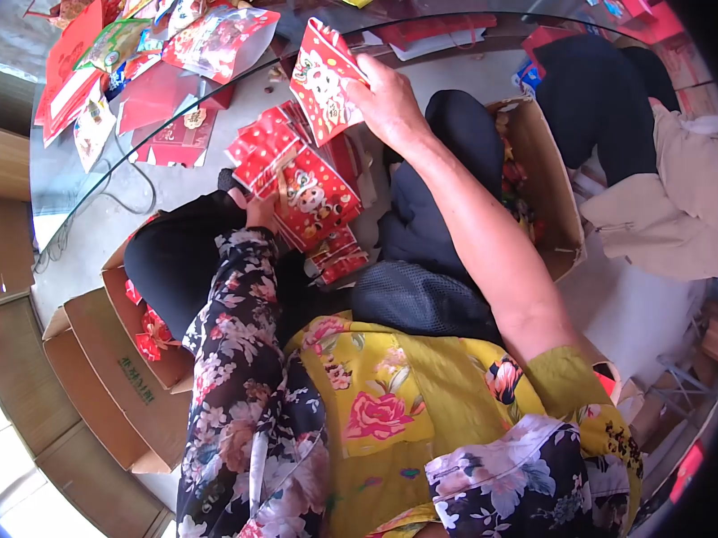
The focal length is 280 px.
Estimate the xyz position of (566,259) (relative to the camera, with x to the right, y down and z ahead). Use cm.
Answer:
(60.1, -1.9, 63.0)

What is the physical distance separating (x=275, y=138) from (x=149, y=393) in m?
0.739

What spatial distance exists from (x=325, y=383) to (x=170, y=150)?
0.902 metres

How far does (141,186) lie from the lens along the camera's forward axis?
728mm

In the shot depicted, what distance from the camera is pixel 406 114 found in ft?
0.760

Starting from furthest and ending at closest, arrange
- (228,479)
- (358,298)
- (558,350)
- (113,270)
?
(113,270) → (358,298) → (558,350) → (228,479)

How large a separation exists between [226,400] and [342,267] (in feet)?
1.947

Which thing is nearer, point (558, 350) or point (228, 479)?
point (228, 479)

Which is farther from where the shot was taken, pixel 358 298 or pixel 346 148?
pixel 346 148

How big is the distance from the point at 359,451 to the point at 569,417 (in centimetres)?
18.0

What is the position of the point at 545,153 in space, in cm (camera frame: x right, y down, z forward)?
(45.7, -26.7, 50.7)

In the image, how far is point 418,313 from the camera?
32.5 cm

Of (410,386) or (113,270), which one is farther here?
(113,270)

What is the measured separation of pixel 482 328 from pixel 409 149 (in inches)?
9.21

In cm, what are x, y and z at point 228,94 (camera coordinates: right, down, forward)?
(-39.5, -54.6, 66.1)

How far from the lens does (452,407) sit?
20.9 centimetres

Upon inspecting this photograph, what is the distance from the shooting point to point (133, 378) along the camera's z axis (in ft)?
1.691

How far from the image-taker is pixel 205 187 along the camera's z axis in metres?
0.744

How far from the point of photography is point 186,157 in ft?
2.354

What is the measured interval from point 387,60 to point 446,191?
57.7 cm

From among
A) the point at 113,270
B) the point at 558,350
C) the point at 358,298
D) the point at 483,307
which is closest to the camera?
the point at 558,350

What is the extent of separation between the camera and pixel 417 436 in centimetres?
19.8

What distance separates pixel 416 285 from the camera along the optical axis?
0.321 metres
